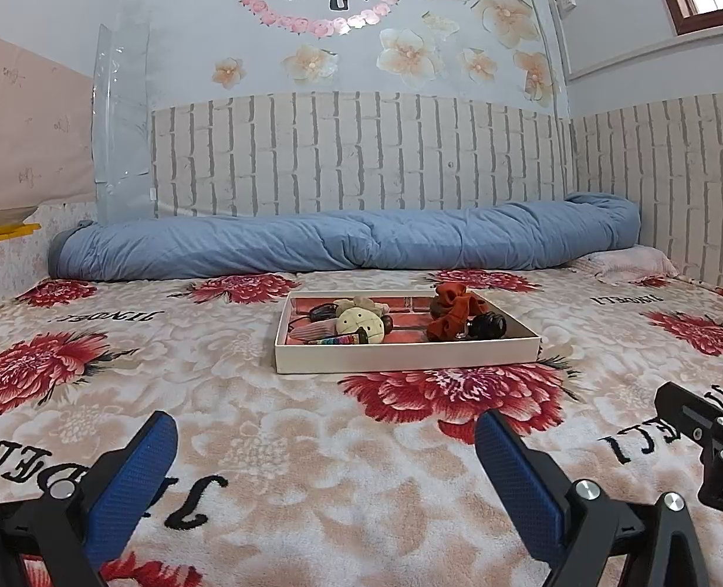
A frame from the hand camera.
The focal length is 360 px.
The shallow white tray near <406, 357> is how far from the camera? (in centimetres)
Approx. 40.3 cm

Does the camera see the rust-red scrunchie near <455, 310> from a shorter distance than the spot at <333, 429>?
No

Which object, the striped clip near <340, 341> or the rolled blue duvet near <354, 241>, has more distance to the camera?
The rolled blue duvet

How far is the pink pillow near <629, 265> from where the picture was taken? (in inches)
Approx. 36.4 in

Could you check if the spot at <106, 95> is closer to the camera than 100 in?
Yes

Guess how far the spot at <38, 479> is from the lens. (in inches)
Approx. 6.6 in

